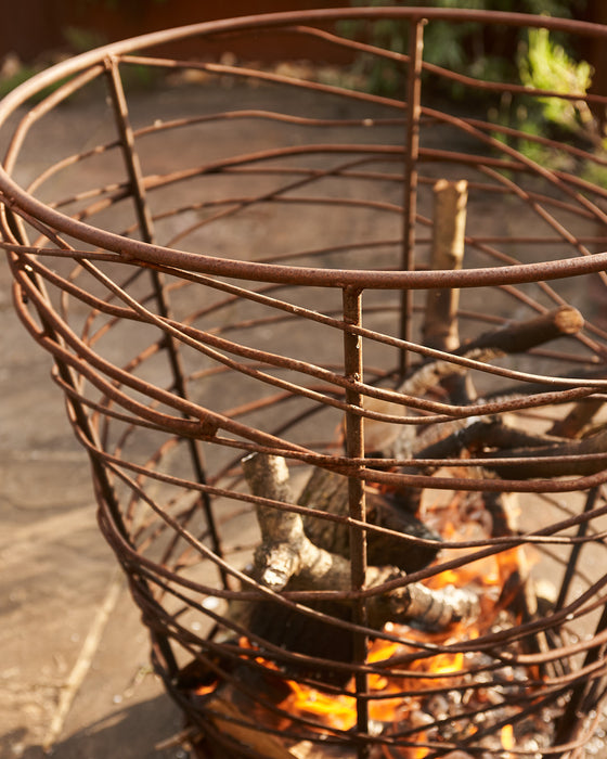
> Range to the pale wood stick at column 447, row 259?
95.2 centimeters
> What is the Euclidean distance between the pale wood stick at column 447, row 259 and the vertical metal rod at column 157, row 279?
23.7 centimeters
